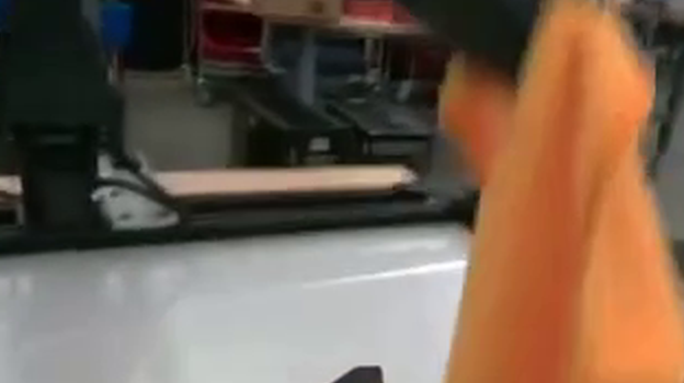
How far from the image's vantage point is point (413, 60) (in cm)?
408.3

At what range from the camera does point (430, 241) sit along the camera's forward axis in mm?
685

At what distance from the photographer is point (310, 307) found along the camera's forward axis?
0.541 metres

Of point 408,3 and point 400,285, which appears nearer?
point 408,3

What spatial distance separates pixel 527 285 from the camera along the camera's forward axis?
0.338 feet

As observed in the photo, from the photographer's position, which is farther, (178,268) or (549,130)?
(178,268)

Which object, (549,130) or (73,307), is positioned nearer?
(549,130)

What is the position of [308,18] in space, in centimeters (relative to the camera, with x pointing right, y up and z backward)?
(-11.6, 67.5, -295.1)

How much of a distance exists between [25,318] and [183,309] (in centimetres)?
9.8

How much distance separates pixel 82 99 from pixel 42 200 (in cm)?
8.9

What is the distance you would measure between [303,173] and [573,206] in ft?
2.296

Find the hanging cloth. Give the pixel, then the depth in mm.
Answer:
(562,270), 102 mm

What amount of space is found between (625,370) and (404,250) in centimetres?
55.7

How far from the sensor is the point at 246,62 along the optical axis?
365.8 cm

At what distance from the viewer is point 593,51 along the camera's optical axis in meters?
0.104

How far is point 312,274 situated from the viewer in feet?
1.952

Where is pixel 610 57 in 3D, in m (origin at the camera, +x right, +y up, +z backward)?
(0.040, 0.020, -0.104)

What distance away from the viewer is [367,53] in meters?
3.708
